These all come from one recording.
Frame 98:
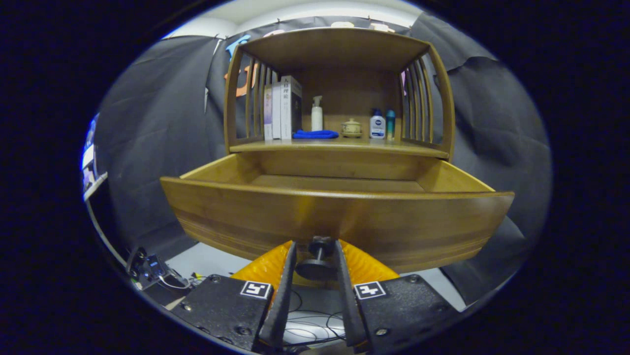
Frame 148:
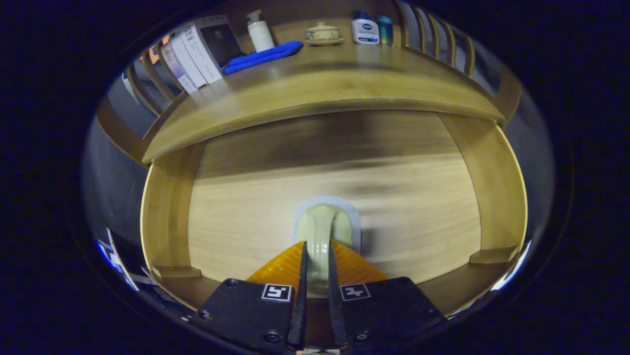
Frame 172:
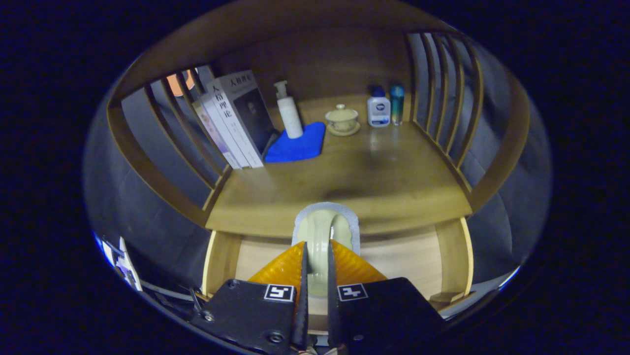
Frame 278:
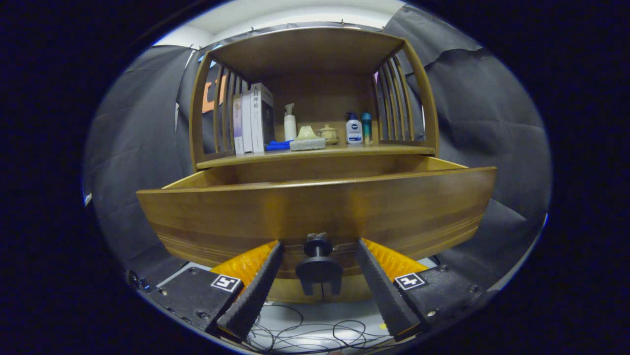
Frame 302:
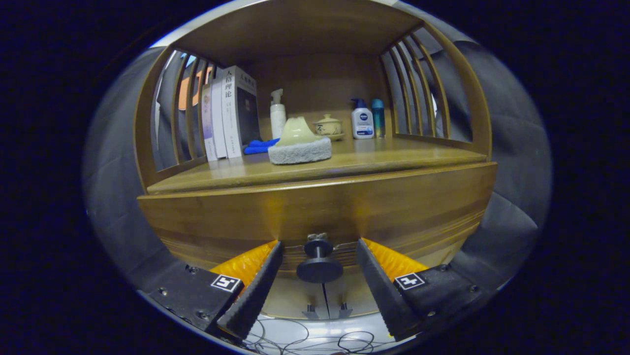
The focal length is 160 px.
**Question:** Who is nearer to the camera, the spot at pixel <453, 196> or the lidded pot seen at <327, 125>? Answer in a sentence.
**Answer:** The spot at pixel <453, 196> is closer to the camera.

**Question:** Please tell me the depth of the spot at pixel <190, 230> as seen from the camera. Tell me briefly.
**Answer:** Around 13.7 cm.

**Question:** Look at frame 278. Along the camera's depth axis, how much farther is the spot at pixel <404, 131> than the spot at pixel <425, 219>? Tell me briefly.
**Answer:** Estimated 26.2 cm.

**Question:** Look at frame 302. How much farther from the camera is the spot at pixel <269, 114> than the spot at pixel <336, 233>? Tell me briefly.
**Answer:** Around 29.3 cm deeper.

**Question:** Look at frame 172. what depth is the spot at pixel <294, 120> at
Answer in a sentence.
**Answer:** Its depth is about 38.1 cm.

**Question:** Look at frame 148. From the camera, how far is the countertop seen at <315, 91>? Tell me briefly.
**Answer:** 11.1 cm from the camera.

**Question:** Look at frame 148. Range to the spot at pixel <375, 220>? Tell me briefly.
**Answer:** Maybe 17.2 cm.

